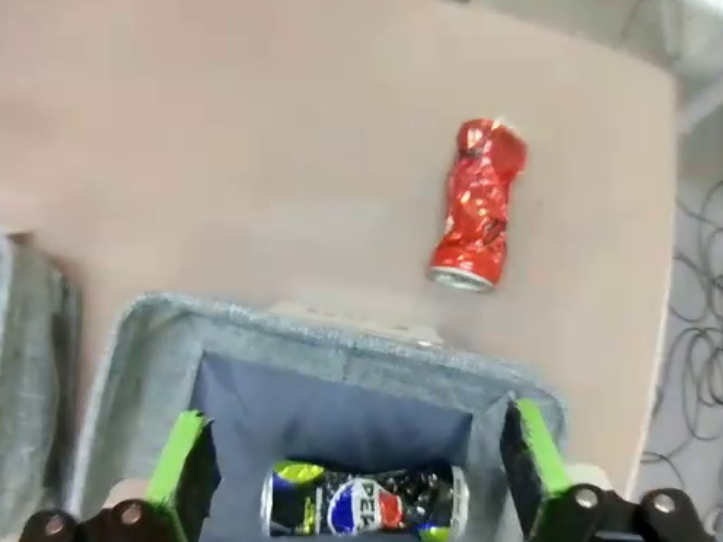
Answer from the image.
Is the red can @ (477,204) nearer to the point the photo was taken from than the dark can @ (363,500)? no
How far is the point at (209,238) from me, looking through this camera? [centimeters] 39.9
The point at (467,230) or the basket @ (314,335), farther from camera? point at (467,230)
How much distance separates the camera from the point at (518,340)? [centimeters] 38.8
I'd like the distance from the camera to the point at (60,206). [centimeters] 40.3
